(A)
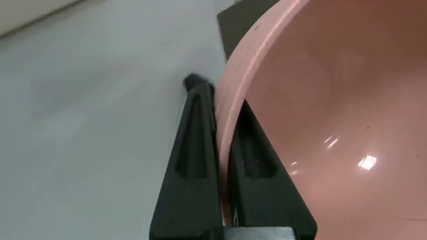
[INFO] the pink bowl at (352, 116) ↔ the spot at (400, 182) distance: 4.2 cm.
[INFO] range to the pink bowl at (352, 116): 16.2 cm.
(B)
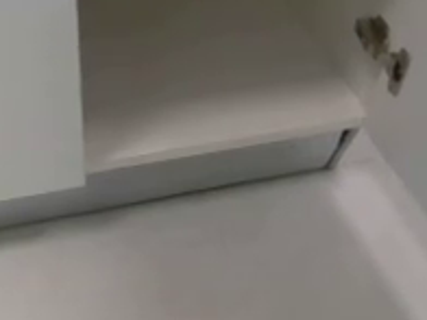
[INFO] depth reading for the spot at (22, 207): 87.3 cm.
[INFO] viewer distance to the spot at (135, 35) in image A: 17.4 cm.
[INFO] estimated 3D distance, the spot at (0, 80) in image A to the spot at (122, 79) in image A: 6.6 cm.
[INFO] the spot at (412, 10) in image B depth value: 80.7 cm.
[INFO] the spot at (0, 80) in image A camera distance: 13.0 cm.
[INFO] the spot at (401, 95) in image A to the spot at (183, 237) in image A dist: 14.6 cm.
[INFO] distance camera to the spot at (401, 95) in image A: 15.6 cm.
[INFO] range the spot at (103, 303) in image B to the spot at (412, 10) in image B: 48.1 cm.
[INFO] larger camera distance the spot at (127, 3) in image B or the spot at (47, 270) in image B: The spot at (127, 3) in image B.
